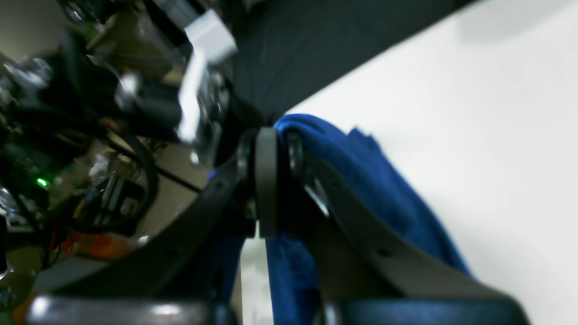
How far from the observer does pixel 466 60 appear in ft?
0.846

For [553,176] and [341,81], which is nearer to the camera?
[553,176]

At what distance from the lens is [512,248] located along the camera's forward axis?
0.168 metres

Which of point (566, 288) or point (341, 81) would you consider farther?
point (341, 81)

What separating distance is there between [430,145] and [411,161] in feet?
0.073

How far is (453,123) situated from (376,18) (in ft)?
0.775

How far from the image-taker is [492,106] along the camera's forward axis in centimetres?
22.1

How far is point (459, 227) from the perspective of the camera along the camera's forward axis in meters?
0.192

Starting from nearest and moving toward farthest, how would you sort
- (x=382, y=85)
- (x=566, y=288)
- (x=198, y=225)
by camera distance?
(x=198, y=225), (x=566, y=288), (x=382, y=85)

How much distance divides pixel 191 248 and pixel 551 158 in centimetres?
24.2

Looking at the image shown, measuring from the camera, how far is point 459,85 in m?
0.250

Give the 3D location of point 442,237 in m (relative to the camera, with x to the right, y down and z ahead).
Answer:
(0.116, 0.057, 0.194)

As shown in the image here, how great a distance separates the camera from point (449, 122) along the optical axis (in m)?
0.237

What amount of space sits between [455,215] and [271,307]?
0.185 m

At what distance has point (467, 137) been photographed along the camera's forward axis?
22.2cm

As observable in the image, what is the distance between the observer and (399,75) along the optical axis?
300 millimetres

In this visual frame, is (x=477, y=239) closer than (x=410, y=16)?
Yes

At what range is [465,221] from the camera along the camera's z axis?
7.52 inches

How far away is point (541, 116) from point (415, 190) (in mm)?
108

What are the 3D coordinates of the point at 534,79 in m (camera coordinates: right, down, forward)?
(0.206, -0.069, 0.211)

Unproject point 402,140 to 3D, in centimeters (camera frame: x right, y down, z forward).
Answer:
(11.3, -2.2, 25.6)

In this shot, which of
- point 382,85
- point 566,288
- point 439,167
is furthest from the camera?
point 382,85
